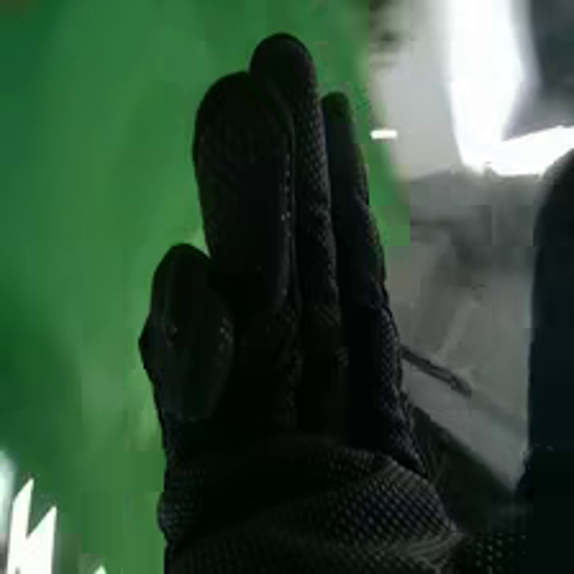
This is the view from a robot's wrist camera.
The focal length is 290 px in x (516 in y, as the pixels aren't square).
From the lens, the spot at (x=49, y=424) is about one hundred thirteen centimetres away.
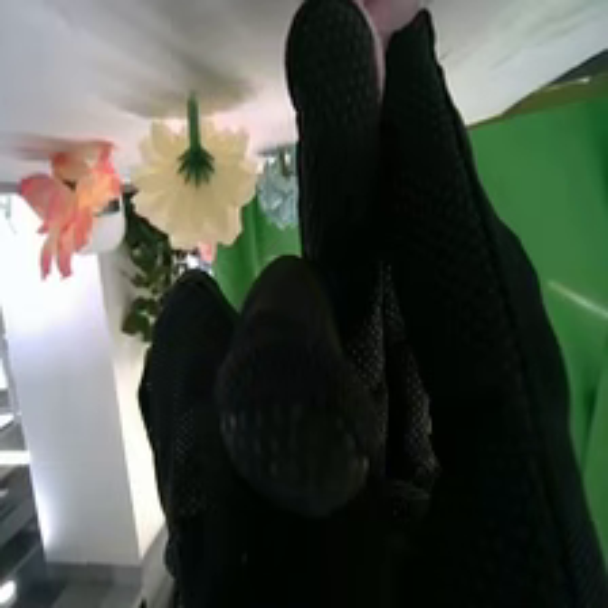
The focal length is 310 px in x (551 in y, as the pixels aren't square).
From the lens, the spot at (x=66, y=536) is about two hundred seventy-three centimetres away.
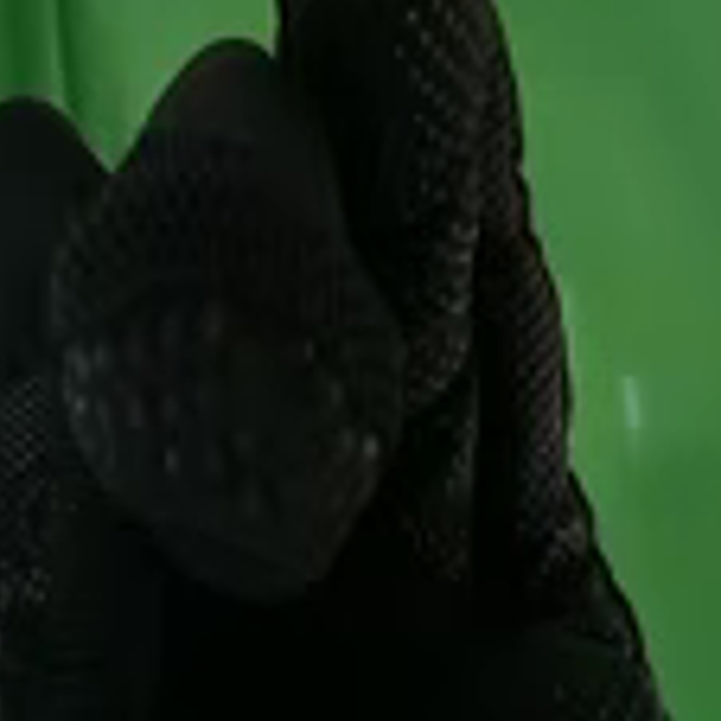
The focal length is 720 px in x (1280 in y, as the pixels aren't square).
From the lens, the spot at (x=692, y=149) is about one hundred twenty-one centimetres away.
